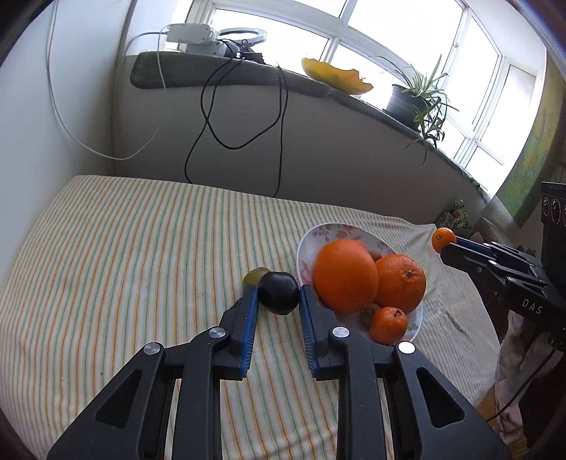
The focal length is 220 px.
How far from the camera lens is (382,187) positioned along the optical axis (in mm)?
602

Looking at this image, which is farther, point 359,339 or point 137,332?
point 137,332

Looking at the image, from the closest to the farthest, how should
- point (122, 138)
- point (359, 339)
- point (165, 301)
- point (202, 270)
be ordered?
point (359, 339) < point (165, 301) < point (202, 270) < point (122, 138)

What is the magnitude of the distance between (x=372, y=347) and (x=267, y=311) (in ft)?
0.46

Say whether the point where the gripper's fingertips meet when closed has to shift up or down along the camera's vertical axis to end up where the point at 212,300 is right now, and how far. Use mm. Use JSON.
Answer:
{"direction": "down", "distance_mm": 26}

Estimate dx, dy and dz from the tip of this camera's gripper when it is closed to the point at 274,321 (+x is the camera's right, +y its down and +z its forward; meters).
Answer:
(-0.004, 0.046, 0.061)

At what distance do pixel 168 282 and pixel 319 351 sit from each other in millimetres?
166

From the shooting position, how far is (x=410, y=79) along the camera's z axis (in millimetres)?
455

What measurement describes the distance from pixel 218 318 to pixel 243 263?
7.1cm

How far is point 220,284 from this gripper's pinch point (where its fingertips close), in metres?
0.09

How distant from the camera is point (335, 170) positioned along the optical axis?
0.54 m

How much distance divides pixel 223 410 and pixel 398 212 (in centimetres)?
77.7

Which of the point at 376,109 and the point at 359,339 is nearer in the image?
the point at 359,339

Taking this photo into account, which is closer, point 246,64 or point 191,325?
point 191,325

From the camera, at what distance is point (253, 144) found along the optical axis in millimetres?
450

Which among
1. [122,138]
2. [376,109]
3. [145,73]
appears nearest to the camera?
[145,73]

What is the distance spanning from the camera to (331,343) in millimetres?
74

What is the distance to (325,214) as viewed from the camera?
0.35 m

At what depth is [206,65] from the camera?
30.5 centimetres

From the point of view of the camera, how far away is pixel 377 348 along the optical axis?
0.229ft

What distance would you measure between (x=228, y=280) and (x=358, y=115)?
0.46 m

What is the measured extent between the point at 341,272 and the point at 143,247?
201 millimetres

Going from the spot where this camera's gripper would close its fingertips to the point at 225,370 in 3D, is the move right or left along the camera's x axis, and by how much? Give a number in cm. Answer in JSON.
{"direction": "left", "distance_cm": 1.8}

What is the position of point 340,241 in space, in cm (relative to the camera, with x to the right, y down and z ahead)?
(6.1, 0.6, 20.8)

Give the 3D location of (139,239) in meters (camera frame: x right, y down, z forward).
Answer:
(-0.152, 0.004, 0.205)

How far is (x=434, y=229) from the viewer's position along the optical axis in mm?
458

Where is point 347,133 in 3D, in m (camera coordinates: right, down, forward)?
(0.167, -0.245, 0.464)
